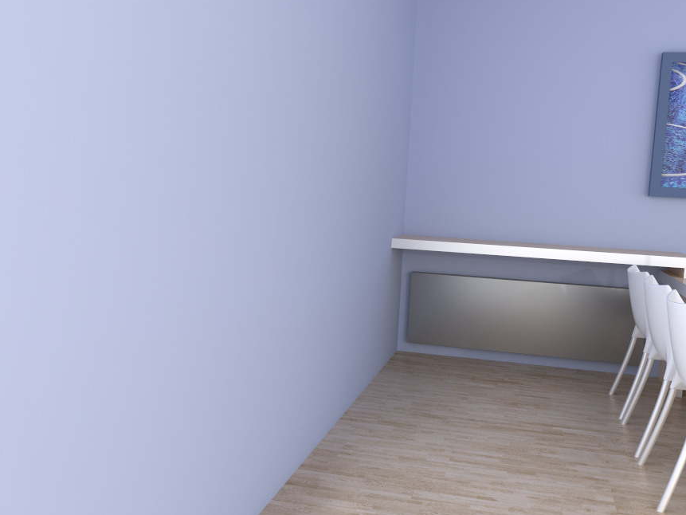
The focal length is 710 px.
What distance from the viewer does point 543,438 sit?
11.1 feet

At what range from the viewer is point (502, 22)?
4.73 meters

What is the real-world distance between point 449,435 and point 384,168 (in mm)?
1621

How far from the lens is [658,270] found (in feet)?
15.1

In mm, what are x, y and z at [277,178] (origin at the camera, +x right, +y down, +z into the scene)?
(-222, -270, 2414)

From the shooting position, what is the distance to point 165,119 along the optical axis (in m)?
1.65

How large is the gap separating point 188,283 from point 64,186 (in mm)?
560

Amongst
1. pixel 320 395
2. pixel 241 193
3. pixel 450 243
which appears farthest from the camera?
pixel 450 243

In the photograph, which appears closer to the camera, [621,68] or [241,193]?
[241,193]

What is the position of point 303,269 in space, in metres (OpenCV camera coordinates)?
(-0.15, 0.05, 2.78)

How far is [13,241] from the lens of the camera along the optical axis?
1191 mm

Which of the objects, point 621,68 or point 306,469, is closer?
point 306,469

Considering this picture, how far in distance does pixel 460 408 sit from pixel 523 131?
2.00 metres

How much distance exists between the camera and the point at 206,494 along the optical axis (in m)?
2.03

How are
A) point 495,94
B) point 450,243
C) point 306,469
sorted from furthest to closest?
point 495,94 > point 450,243 > point 306,469

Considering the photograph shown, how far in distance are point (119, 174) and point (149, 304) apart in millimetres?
321

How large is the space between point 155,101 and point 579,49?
3739 mm

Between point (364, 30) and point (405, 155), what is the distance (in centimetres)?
147

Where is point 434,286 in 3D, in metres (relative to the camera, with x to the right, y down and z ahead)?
(0.64, 0.20, 4.91)

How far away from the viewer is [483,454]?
3.13m

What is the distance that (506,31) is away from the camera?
4.72 metres

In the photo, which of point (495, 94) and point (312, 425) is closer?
point (312, 425)

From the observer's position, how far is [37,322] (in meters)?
1.26
